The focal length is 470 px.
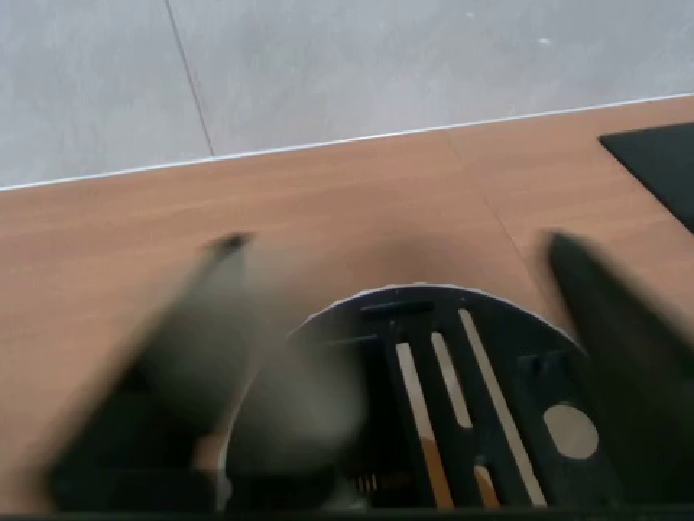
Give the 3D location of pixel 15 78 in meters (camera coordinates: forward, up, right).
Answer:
(0.534, 0.202, -0.369)

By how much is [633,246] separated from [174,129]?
1.880 feet

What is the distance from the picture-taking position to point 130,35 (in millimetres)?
524

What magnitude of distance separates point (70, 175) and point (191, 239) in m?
0.224

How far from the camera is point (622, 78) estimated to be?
27.81 inches

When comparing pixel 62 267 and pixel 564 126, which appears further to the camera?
pixel 564 126

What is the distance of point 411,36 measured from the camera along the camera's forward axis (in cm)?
59.0

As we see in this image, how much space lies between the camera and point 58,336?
435mm

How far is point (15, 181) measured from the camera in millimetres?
604

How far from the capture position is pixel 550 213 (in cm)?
55.4

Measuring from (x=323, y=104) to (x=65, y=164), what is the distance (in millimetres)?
338

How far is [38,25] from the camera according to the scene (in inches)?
19.78

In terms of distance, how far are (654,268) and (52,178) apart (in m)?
0.723

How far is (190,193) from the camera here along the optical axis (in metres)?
0.579

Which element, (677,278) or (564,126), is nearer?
(677,278)

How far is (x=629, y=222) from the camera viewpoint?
0.541m

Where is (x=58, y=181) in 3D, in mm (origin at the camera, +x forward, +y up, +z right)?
(613, 101, -368)

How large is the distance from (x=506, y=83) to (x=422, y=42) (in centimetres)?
15.3

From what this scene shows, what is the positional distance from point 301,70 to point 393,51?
12.1 centimetres

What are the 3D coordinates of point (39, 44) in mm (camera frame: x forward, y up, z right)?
(515, 233, -330)

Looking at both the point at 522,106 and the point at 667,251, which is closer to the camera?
the point at 667,251
